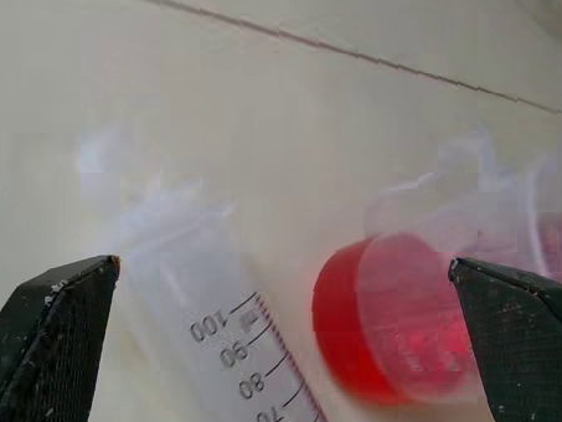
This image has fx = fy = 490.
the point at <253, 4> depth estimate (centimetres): 25
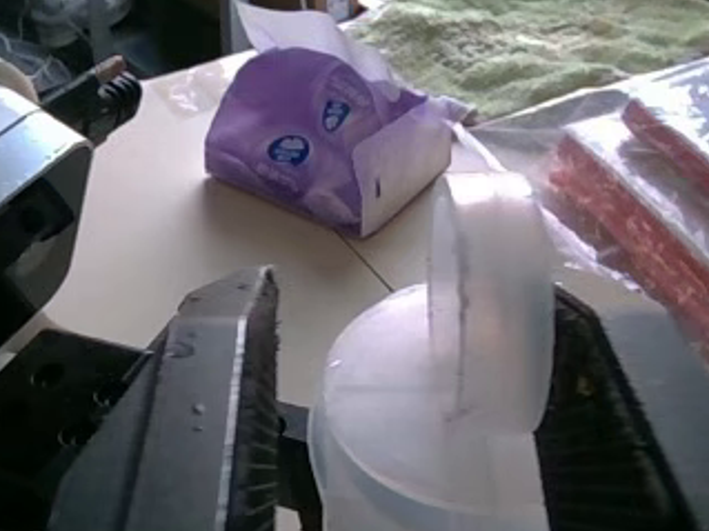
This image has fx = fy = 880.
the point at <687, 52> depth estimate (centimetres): 62
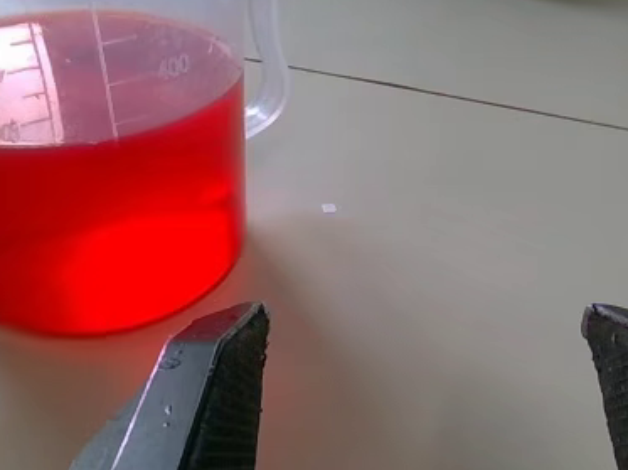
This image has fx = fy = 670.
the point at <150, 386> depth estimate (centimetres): 7
